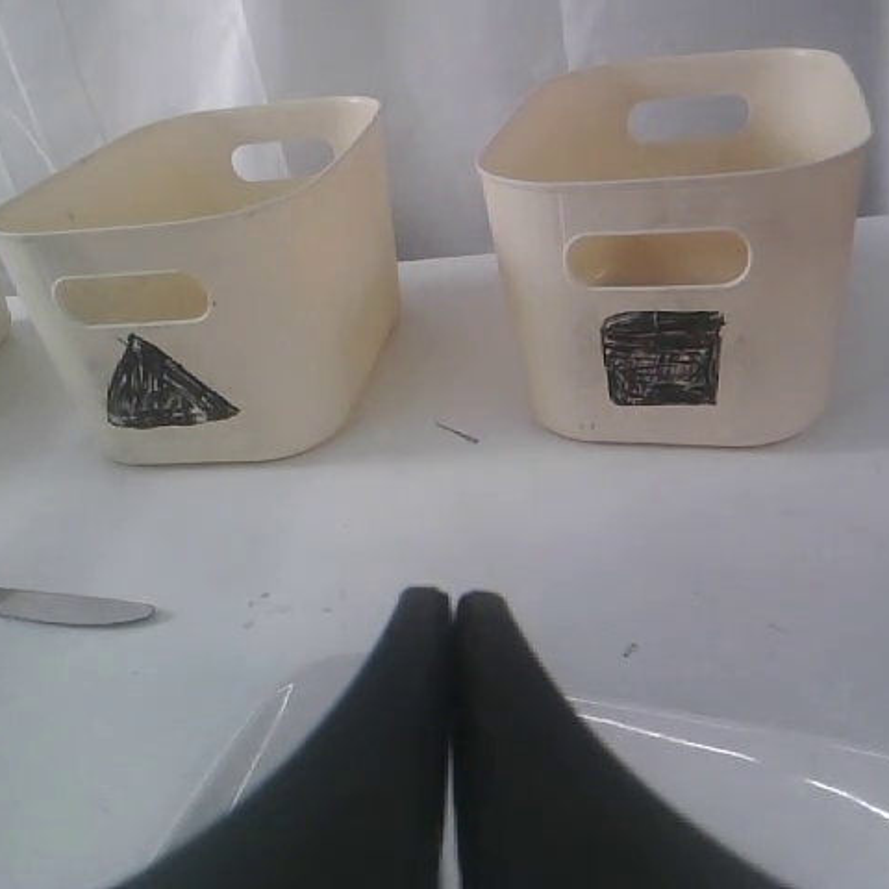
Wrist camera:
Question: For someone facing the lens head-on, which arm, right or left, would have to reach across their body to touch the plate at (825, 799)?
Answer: right

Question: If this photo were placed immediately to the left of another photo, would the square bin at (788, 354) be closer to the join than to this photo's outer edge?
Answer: yes

